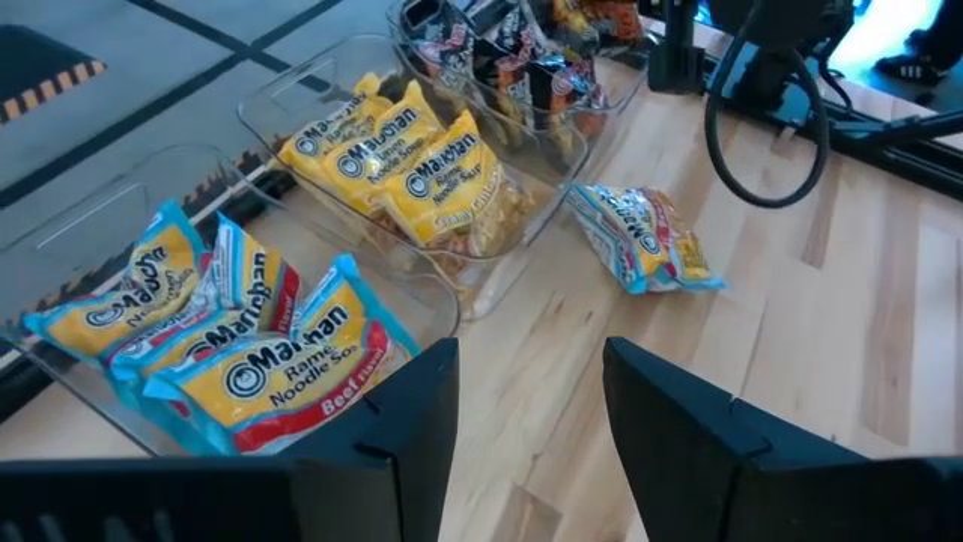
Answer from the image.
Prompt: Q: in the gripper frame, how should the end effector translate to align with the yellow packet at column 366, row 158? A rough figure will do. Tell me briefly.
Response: It needs 11 centimeters left and 1 centimeter up.

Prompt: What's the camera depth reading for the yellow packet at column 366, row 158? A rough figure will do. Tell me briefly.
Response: 41 centimeters or so.

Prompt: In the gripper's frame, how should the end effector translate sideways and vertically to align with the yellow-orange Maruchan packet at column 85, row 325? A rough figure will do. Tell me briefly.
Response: It's 26 centimeters left and 8 centimeters down.

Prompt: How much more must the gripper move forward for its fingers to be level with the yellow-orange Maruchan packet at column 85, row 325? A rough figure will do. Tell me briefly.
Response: Approximately 18 centimeters.

